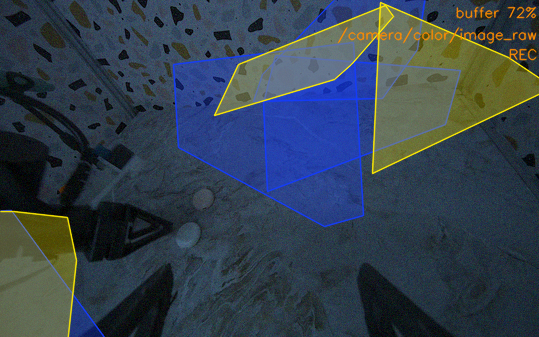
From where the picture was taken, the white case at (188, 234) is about 15.4 in away.
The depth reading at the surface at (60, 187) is 25.0 in.
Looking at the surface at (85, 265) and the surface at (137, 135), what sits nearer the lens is the surface at (85, 265).
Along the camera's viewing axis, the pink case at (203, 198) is 16.9 in out.
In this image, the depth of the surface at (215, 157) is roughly 21.2 in.
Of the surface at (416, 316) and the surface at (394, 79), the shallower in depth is the surface at (416, 316).
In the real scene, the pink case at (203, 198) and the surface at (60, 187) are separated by 22.9 in, point to point.
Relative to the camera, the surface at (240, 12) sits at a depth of 20.7 in.
